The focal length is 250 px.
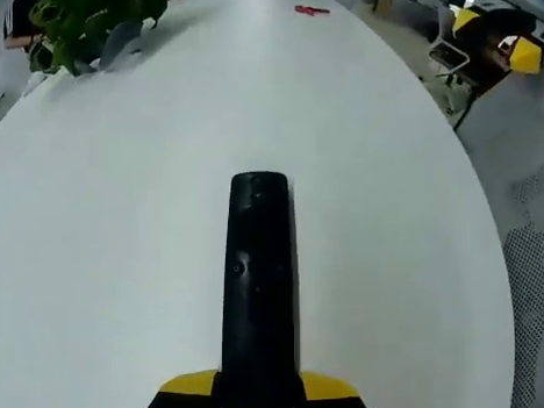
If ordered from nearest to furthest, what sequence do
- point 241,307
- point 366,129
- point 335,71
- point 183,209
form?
point 241,307 → point 183,209 → point 366,129 → point 335,71

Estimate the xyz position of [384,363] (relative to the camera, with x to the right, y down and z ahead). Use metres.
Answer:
(0.069, 0.091, 0.112)

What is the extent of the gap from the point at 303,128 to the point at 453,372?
0.228 metres

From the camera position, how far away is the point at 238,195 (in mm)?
155

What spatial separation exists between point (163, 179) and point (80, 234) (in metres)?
0.086

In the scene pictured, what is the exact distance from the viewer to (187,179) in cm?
18.2

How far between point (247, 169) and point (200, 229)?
2.31 inches

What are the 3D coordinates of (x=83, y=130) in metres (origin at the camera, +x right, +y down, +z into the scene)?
(-0.236, -0.109, 0.237)

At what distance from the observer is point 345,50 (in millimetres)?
327

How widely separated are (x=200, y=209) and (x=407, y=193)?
15.9 centimetres

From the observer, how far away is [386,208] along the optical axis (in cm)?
16.9

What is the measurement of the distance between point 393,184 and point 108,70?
0.494m

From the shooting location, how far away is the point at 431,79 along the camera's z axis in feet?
4.468

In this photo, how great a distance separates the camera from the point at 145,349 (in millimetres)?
116

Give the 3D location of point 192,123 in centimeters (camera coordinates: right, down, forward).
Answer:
(-7.4, -8.0, 22.0)

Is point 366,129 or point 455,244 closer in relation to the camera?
point 455,244

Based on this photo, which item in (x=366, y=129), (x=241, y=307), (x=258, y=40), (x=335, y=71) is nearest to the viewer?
(x=241, y=307)

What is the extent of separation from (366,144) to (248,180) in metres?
0.115

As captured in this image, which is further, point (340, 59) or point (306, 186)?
point (340, 59)

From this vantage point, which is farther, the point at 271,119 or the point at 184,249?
the point at 271,119

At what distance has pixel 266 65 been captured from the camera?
0.283 metres

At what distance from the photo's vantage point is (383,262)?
0.147 metres

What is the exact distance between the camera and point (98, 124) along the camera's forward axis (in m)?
0.238
